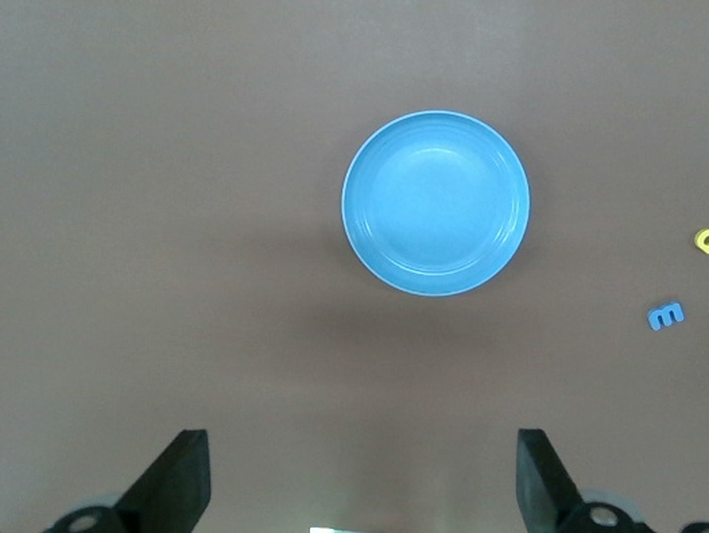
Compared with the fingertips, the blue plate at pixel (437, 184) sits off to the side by 5.2cm right.
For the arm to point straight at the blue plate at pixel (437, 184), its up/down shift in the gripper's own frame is 9.0cm up.
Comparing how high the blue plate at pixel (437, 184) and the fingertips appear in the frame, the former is higher.
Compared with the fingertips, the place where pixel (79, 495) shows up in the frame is lower.
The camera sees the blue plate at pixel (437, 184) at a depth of 56.4cm.
